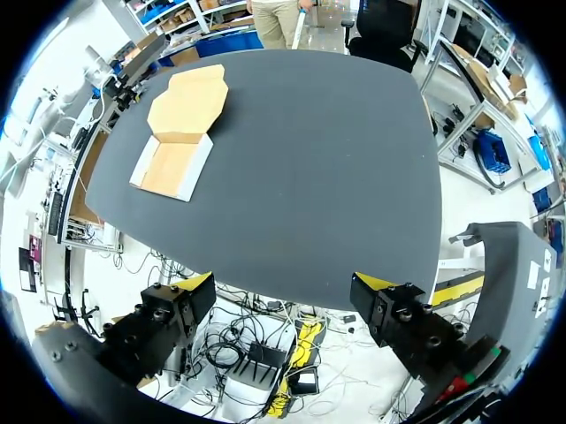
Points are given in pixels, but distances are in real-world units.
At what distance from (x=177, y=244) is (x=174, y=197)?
0.096 metres

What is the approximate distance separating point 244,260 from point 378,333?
0.263 m

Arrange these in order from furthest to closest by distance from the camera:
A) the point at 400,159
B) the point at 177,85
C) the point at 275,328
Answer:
1. the point at 275,328
2. the point at 177,85
3. the point at 400,159

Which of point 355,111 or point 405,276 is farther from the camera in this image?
point 355,111

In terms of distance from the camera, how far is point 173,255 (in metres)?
0.323

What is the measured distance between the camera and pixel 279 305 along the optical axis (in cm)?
93.3

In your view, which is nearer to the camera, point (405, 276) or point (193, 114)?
point (405, 276)

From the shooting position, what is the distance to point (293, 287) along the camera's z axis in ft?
0.928

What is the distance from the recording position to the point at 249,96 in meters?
0.400

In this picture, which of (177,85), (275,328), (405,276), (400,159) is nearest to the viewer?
(405,276)

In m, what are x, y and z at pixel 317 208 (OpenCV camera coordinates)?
(0.054, -0.006, 0.310)

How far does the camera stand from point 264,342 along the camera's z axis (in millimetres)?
839

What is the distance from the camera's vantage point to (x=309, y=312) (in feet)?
2.985

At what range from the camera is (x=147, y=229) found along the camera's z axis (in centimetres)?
34.7

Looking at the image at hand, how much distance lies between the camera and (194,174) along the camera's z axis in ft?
1.116

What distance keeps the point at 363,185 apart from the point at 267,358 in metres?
1.021

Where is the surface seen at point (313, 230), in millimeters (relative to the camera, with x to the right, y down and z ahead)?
(47, 30, 301)

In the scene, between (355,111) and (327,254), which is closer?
(327,254)

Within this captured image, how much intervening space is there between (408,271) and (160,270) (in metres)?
1.438

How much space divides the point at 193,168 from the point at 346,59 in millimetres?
540

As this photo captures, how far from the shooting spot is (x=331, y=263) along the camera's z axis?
28.5 cm

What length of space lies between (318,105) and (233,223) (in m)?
0.312

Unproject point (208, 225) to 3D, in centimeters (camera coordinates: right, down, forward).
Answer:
(-14.3, 2.5, 32.7)
